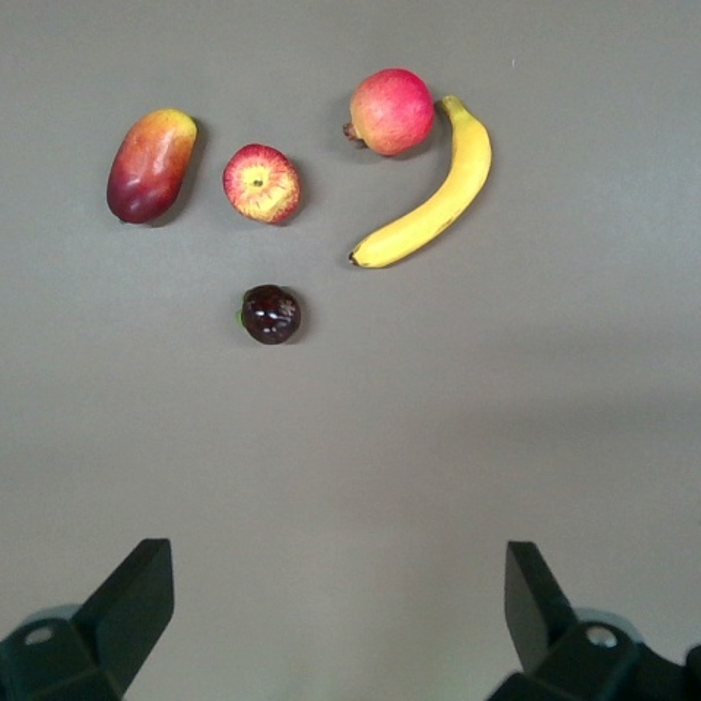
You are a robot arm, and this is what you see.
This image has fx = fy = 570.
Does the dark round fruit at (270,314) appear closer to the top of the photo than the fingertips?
Yes.
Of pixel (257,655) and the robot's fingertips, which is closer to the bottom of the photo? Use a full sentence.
Pixel (257,655) is nearer the bottom of the photo than the robot's fingertips.
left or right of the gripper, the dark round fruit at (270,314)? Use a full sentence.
For alignment with the dark round fruit at (270,314), the direction of travel is left.
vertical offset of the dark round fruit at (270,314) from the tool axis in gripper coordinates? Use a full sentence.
The up/down move of the end effector in its own frame that lines it up with the dark round fruit at (270,314) is 6.9 cm up.
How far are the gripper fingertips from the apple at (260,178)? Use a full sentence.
From the end effector fingertips to the apple at (260,178) it is 44.4 cm.
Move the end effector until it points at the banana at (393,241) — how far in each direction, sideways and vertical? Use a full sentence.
For a straight-on approach to the banana at (393,241), shift the end effector 2.9 cm to the right and 14.0 cm up.
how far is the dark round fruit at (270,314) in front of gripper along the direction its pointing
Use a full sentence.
Measured along the approach axis, the fingertips are short of the dark round fruit at (270,314) by 40.2 cm.
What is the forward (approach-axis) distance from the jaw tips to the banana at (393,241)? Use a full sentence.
The banana at (393,241) lies ahead of the gripper tips, along the gripper axis, by 40.9 cm.
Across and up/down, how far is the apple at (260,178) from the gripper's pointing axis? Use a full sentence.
The in-plane displacement from the gripper axis to the apple at (260,178) amounts to 9.7 cm to the left and 19.7 cm up.
